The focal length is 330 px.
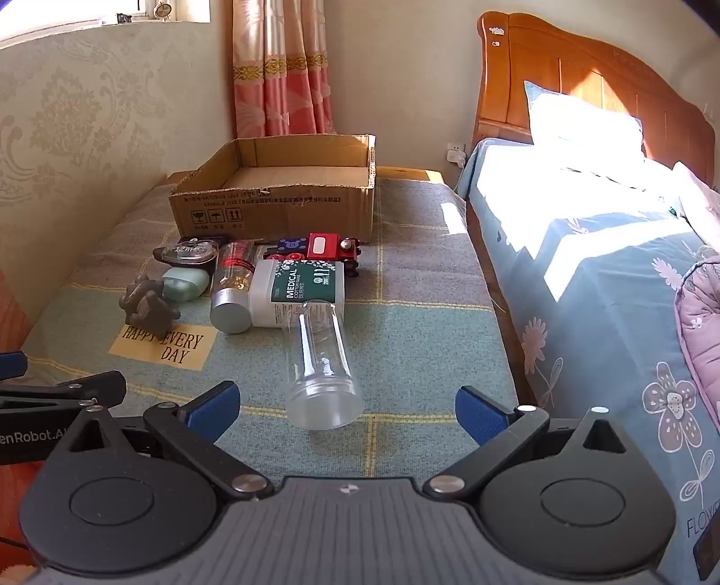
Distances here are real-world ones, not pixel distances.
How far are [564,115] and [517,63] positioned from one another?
301 mm

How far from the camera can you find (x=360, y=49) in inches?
45.77

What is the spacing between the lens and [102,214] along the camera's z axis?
0.44 metres

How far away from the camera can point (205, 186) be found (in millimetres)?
455

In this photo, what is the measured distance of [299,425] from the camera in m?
0.23

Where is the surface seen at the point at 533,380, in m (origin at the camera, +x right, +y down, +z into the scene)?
(0.460, 0.178, 0.733)

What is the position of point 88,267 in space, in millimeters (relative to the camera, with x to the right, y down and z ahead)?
(-379, -61, 377)

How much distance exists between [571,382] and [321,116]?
1.21 metres

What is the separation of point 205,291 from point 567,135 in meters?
1.47

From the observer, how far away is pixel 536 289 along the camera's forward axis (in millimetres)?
780

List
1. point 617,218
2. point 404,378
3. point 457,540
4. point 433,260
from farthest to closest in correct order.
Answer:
point 617,218, point 433,260, point 404,378, point 457,540

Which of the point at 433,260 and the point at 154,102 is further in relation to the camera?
the point at 154,102

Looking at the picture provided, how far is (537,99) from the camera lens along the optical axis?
1.04 meters

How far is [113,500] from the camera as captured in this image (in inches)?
1.66

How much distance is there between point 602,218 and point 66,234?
1.25 meters

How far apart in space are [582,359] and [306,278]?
58.4cm

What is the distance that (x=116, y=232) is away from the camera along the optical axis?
1.433 feet

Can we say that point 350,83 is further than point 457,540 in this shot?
Yes

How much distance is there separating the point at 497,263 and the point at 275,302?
0.94m

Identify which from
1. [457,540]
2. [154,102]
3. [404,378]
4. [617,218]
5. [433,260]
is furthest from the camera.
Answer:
[617,218]

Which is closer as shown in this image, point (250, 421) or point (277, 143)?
point (250, 421)

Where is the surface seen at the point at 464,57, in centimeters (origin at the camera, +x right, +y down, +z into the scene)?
(52.3, -114.3, 113.8)

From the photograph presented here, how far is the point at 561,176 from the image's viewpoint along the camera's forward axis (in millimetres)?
952
